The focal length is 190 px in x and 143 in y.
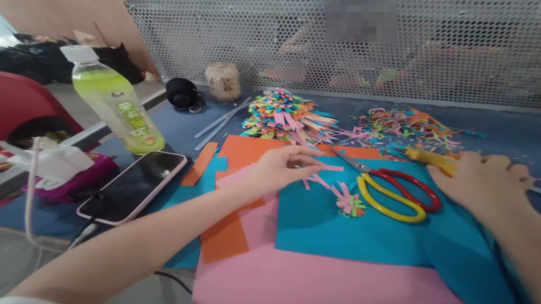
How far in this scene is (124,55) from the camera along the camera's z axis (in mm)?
2268

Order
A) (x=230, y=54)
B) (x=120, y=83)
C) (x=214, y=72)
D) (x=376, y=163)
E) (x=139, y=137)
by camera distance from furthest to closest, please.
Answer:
(x=230, y=54)
(x=214, y=72)
(x=376, y=163)
(x=139, y=137)
(x=120, y=83)

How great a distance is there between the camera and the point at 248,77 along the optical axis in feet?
2.020

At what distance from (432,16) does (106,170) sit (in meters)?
1.062

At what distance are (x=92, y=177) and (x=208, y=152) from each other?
0.179 meters

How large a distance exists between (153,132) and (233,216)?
0.234 meters

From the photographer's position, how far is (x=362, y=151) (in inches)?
15.10

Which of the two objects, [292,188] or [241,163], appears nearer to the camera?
[292,188]

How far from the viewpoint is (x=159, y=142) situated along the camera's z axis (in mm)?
357

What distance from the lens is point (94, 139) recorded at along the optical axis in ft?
1.451

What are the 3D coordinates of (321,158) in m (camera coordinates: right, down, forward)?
(0.092, 0.016, 0.356)

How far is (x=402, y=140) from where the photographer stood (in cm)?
42.4

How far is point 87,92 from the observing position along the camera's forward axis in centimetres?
24.4

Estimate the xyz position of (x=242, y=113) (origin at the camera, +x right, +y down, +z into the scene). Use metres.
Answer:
(-0.071, -0.129, 0.493)

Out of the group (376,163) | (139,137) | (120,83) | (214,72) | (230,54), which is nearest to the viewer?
(120,83)

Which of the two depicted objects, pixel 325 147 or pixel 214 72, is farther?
pixel 214 72

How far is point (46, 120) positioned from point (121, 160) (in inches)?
35.75

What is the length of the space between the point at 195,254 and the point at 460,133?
23.64 inches

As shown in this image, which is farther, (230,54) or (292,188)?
(230,54)

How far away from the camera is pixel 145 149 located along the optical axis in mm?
345

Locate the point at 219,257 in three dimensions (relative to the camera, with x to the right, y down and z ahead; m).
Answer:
(-0.057, 0.156, 0.219)

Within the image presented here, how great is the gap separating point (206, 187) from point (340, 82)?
22.42 inches

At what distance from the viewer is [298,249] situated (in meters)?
0.226
